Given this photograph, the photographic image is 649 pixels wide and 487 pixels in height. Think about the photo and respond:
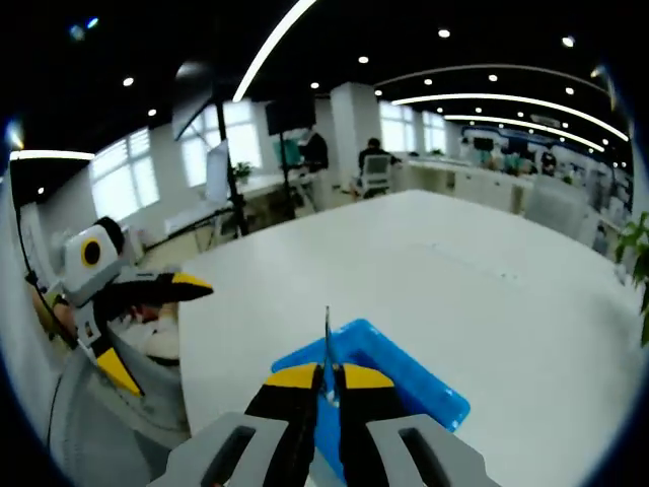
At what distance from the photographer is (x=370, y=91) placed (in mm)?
3004

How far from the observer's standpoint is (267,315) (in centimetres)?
35.2

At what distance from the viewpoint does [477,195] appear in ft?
6.515

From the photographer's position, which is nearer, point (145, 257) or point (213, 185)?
point (213, 185)

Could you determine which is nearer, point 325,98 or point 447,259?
point 447,259

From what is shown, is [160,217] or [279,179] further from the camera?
[160,217]

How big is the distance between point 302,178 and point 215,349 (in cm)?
205.3

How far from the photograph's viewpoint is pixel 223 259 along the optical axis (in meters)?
0.576

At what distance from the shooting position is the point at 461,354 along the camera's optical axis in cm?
22.7

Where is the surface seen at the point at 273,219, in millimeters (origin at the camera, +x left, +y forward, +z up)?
(682, 2628, 517)

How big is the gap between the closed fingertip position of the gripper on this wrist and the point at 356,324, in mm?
123

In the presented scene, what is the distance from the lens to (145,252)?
10.249 ft

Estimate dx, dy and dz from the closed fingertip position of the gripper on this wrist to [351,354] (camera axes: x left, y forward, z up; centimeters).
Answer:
(-2.7, 13.2, -5.9)

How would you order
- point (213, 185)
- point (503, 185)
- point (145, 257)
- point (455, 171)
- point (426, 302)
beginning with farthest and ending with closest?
point (145, 257) → point (455, 171) → point (503, 185) → point (213, 185) → point (426, 302)

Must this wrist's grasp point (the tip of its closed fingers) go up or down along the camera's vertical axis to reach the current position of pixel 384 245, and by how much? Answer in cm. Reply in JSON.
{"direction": "up", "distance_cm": 10.1}

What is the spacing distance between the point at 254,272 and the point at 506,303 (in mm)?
538

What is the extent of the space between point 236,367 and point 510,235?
792 millimetres

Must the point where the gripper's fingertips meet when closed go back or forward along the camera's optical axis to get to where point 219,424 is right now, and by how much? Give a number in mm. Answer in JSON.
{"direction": "back", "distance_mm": 80}

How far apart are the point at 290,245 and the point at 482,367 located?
53.7 cm

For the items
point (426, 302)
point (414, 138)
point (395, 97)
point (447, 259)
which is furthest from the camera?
point (414, 138)

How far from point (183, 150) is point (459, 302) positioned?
4.418 metres

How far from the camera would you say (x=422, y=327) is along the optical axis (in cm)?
28.6

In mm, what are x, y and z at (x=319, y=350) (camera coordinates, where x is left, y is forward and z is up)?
(8, 226, -101)

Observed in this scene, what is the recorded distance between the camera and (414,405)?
0.179 m

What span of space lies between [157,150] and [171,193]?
929 mm

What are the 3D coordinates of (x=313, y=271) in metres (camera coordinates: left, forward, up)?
(0.029, 0.462, -0.023)

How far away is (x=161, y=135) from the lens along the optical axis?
256.8cm
